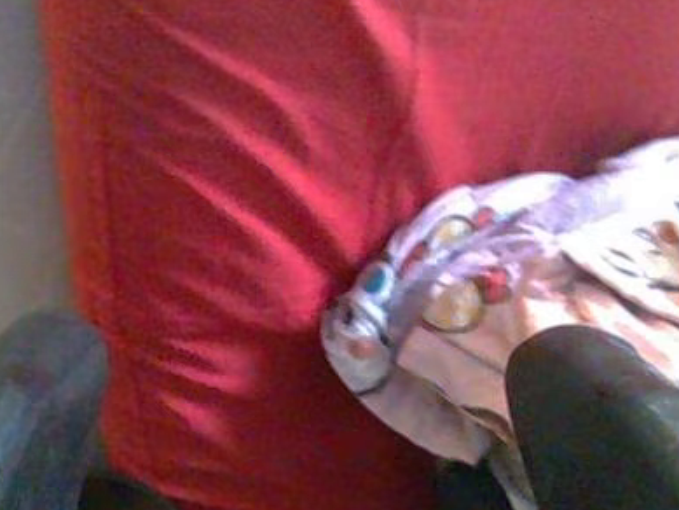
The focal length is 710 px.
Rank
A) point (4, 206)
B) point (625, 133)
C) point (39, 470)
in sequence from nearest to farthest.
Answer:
1. point (39, 470)
2. point (4, 206)
3. point (625, 133)

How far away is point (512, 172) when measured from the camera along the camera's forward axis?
841 mm

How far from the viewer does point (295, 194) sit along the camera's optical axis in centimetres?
60.3

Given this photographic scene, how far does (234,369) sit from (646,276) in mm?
382

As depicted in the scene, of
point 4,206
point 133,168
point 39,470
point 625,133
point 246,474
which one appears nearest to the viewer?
point 39,470

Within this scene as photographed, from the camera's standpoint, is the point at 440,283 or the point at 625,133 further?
the point at 625,133

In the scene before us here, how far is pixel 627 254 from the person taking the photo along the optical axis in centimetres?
68.4

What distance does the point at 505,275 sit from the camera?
2.222 feet

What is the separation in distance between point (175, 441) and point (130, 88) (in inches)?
13.97

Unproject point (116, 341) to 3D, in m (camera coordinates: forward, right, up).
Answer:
(0.616, -0.200, -0.077)

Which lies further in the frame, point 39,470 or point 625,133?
point 625,133

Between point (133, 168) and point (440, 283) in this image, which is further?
point (440, 283)

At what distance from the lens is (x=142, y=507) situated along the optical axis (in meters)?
0.711

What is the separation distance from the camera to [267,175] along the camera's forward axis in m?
0.571

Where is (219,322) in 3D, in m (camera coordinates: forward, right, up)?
(0.634, -0.110, -0.061)

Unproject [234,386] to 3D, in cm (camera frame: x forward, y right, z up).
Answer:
(68.5, -10.3, -12.9)

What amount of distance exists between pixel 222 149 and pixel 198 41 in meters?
0.083

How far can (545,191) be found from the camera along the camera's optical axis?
0.815 m

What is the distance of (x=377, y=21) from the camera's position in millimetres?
539

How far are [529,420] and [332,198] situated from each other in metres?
0.551

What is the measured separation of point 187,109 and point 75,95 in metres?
0.081

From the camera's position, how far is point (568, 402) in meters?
0.089

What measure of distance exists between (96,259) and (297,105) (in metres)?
0.205
